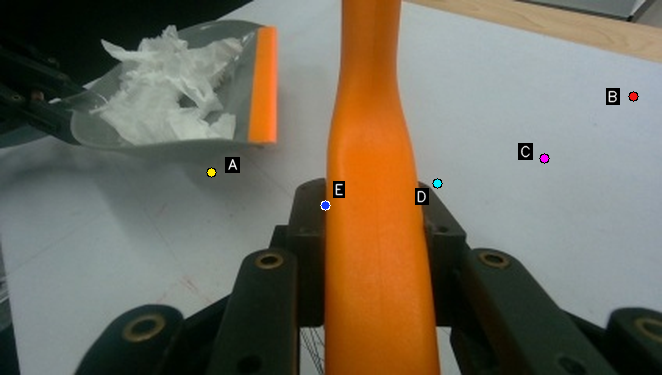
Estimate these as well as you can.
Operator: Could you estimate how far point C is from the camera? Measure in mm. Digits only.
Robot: 245
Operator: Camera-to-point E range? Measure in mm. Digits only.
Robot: 92
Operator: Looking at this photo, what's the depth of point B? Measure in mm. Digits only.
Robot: 269
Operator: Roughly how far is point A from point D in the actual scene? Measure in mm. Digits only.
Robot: 187
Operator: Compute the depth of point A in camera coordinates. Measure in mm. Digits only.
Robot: 294
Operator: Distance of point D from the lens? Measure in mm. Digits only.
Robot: 244
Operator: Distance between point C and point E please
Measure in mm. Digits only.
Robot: 220
